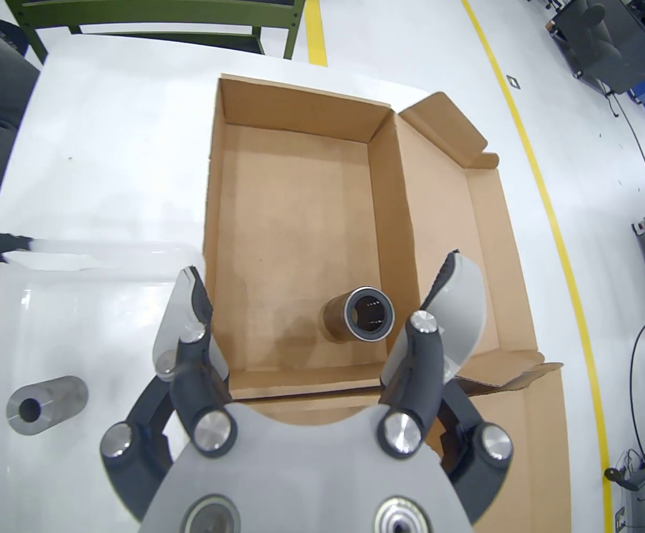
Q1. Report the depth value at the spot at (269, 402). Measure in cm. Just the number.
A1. 20.7

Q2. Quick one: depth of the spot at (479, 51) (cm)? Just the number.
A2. 166.8

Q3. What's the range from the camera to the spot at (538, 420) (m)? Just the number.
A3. 0.352

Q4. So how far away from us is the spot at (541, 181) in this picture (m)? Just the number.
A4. 1.505

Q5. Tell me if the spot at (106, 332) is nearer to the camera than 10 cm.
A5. no

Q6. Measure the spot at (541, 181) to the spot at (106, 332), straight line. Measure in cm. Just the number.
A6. 212.2

